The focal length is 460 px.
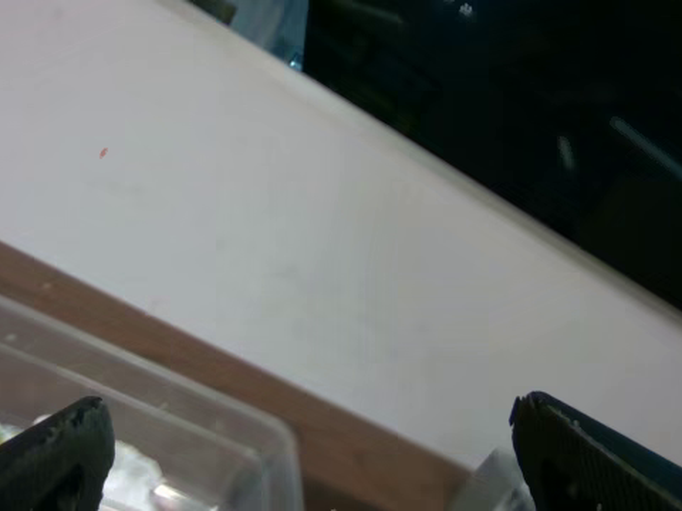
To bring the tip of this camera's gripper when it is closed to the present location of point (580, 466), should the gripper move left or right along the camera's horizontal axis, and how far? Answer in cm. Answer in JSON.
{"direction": "right", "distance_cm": 4.4}

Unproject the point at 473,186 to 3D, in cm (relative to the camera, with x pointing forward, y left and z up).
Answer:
(63.7, -17.9, 9.3)

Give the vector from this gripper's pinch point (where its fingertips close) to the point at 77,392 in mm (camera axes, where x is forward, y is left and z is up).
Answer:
(246, 196, -72)

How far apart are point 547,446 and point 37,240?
65.9 centimetres

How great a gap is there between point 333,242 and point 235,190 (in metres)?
0.15

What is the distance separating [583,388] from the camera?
0.74 meters

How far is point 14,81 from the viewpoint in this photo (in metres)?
0.53

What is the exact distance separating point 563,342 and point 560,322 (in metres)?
0.03

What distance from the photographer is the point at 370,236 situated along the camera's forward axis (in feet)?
2.08

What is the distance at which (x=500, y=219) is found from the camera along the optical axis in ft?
2.14

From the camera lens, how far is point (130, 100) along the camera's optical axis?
0.55 meters

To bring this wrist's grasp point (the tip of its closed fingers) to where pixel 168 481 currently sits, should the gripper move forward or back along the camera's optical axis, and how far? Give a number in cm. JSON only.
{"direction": "forward", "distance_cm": 27.9}

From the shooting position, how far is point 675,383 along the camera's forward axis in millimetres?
765

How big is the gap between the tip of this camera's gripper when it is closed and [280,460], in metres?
0.29

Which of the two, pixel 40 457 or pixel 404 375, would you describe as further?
pixel 404 375

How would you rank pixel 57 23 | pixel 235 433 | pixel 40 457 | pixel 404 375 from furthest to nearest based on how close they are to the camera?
pixel 404 375
pixel 57 23
pixel 235 433
pixel 40 457

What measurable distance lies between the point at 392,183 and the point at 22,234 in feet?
1.61

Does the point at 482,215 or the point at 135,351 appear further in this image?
the point at 482,215

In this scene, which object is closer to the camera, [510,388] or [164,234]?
[164,234]

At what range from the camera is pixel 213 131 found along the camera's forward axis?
1.881ft

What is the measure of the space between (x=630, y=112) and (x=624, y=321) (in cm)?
30.6

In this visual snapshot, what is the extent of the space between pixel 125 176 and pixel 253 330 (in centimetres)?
26.7

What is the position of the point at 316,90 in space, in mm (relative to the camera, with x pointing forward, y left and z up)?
(580, 32, 208)

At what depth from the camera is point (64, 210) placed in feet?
1.87

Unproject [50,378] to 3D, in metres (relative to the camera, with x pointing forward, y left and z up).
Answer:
(0.334, 0.220, -0.093)

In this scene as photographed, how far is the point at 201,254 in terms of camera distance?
61.0 centimetres

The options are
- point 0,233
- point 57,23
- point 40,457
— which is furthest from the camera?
point 0,233
